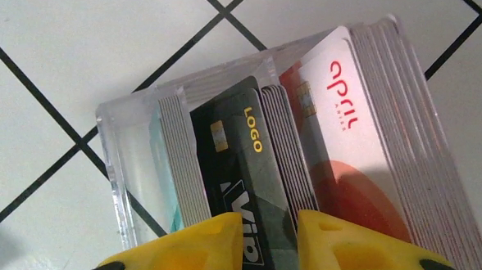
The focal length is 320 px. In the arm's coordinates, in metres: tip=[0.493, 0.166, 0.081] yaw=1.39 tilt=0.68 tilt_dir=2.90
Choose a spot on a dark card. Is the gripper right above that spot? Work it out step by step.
Dark card: pixel (238, 146)
Where the gripper would land: (268, 224)
Gap right in the picture: about -0.010 m
Gap up in the picture: about 0.025 m
Picture right, in the arm's axes = (cos(yaw), sin(yaw)) = (cos(1.39), sin(1.39)) = (0.180, 0.984)
Picture up, in the arm's axes = (-sin(yaw), cos(yaw)) = (-0.984, 0.180)
Move = gap right * picture right + gap up * picture up = -0.010 * (0.180, 0.984) + 0.025 * (-0.984, 0.180) = (-0.026, -0.005) m
New position = tip + move = (0.493, 0.166) + (-0.026, -0.005) = (0.467, 0.161) m
Distance to move = sqrt((-0.026)^2 + (-0.005)^2) = 0.026 m
Lined up (within 0.02 m)? 0.026 >= 0.02, so no
